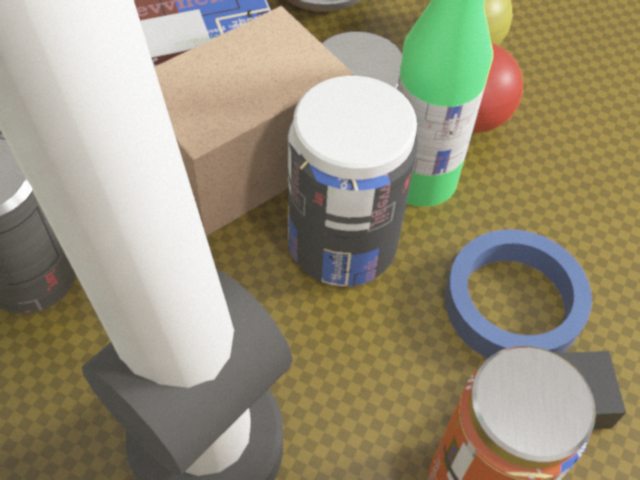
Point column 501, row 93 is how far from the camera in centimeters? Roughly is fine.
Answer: 64
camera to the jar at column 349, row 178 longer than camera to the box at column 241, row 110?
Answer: No
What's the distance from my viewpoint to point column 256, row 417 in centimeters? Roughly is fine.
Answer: 51
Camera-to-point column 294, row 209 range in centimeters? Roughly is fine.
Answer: 55
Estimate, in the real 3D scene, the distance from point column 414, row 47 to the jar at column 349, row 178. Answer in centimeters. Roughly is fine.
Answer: 11
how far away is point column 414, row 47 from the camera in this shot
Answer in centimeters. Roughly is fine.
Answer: 53
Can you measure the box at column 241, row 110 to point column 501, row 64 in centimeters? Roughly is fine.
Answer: 22
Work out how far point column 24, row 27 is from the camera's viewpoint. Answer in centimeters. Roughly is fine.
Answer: 23
